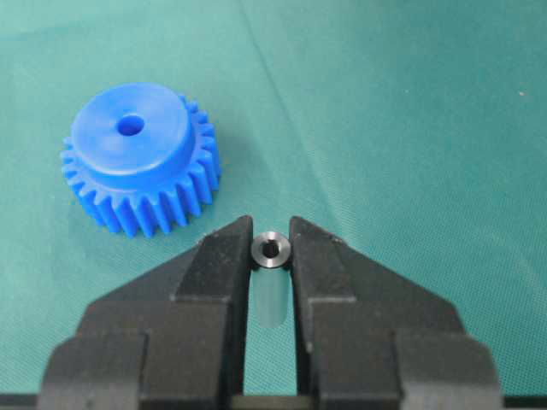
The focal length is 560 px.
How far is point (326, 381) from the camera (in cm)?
8.3
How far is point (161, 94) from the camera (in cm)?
27.8
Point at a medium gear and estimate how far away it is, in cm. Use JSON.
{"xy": [138, 158], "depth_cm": 25.8}
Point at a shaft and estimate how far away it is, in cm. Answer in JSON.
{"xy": [270, 249], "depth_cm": 14.6}
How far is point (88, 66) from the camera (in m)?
0.358
